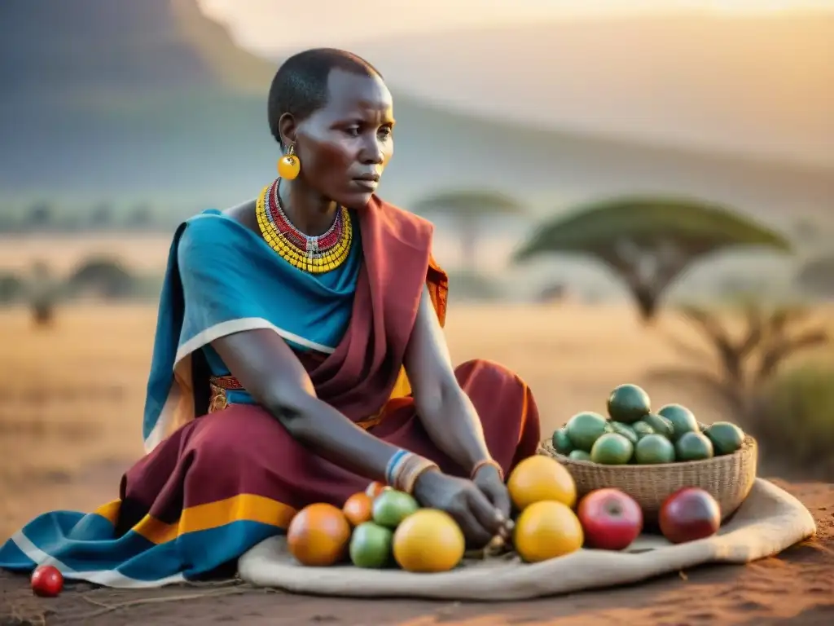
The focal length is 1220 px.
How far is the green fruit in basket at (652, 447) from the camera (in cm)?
463.7
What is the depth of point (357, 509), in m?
4.387
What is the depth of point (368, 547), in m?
4.238
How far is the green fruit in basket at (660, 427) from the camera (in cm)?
482.4
